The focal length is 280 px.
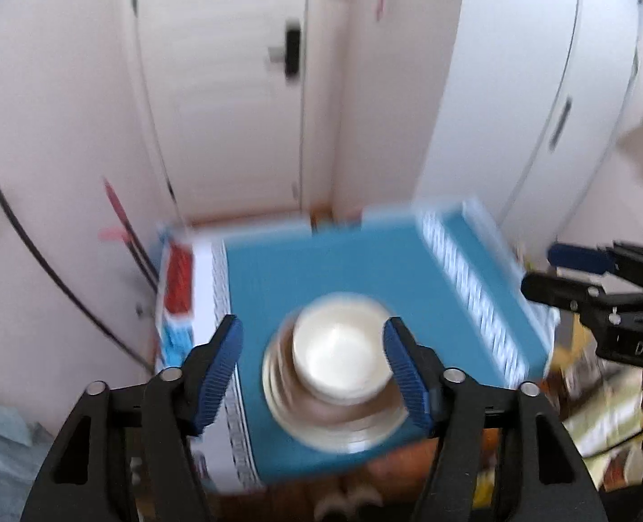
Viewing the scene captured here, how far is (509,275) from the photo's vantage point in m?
0.449

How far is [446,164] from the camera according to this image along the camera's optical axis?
624mm

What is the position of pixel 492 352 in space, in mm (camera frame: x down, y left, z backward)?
(144, -272, -360)

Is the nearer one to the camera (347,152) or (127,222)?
(127,222)

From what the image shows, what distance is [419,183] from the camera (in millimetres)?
661

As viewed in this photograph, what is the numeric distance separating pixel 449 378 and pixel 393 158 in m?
0.793

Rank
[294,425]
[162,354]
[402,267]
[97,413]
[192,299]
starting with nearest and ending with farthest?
[97,413], [294,425], [162,354], [192,299], [402,267]

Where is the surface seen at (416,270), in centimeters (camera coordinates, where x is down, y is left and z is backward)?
(1.6, -16.3, -45.9)

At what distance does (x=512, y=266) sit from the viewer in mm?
441

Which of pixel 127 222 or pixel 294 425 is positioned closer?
pixel 294 425

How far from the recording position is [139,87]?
787mm

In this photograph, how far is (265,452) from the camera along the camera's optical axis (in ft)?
0.849

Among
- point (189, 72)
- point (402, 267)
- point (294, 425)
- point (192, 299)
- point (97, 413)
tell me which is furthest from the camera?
point (189, 72)

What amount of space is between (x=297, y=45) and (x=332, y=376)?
1.152 m

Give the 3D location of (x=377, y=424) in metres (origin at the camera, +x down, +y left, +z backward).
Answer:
(0.196, -0.069, -0.285)

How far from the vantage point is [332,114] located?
1.166 metres

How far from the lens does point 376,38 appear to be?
666 mm

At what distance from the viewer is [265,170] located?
1.306 meters

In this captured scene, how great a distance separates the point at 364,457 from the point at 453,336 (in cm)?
22.1

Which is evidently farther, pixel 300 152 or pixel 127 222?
pixel 300 152

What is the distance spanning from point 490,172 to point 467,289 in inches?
17.18

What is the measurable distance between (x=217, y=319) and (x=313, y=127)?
42.97 inches

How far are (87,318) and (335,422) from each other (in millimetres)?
702
